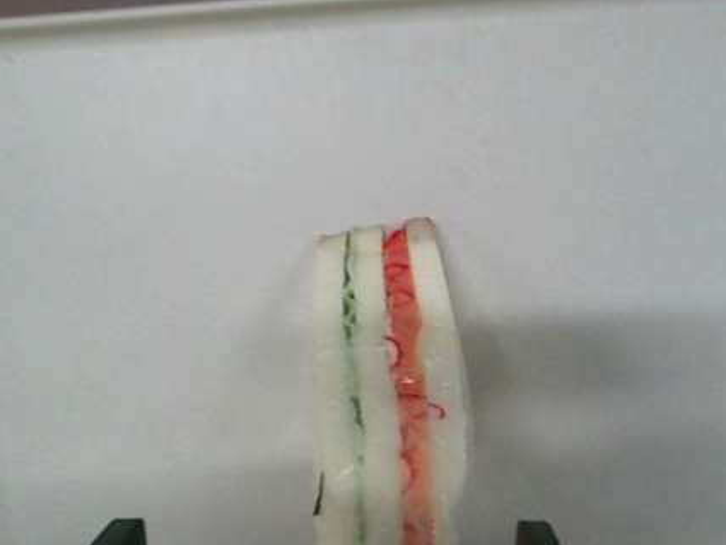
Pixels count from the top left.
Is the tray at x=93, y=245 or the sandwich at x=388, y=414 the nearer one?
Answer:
The sandwich.
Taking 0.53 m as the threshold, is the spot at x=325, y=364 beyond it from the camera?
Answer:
No.
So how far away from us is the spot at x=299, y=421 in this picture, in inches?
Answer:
11.1 in.
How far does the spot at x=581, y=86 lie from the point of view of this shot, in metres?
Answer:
0.263 m.
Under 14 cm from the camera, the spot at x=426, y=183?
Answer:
No.
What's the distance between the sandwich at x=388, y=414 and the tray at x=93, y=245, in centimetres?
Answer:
14.9 cm.
